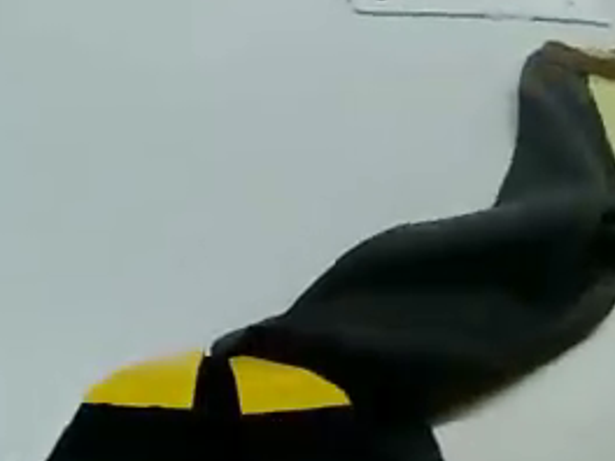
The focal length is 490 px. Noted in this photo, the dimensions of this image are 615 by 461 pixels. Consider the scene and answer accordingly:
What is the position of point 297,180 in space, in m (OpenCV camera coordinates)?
(-0.005, -0.024, 0.239)

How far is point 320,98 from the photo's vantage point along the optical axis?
0.938 feet

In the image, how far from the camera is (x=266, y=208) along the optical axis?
0.738 ft

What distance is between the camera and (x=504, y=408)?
16.7 cm

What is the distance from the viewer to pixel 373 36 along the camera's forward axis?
34.8 cm

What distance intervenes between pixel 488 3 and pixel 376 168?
0.928ft

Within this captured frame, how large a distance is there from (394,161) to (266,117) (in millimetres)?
76

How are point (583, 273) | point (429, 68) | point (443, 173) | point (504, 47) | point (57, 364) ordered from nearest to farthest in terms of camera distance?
point (57, 364)
point (583, 273)
point (443, 173)
point (429, 68)
point (504, 47)

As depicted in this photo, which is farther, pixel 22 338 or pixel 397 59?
pixel 397 59

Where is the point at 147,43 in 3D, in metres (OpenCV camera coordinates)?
(-0.112, -0.134, 0.321)

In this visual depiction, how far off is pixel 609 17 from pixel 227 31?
42.9 centimetres

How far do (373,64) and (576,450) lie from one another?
0.862 feet

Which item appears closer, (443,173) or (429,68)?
(443,173)

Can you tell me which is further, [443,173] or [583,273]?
[443,173]

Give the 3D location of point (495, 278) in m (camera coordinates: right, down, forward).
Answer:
(0.071, 0.020, 0.177)

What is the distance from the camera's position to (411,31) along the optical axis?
357mm

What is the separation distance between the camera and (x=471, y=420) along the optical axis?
164mm

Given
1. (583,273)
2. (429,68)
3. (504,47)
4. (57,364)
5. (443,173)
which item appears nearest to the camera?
(57,364)

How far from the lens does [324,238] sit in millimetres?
216

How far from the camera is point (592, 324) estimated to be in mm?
190

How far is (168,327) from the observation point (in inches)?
7.09

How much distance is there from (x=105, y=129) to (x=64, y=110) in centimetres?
3.8

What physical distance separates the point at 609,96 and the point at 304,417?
1.125 feet
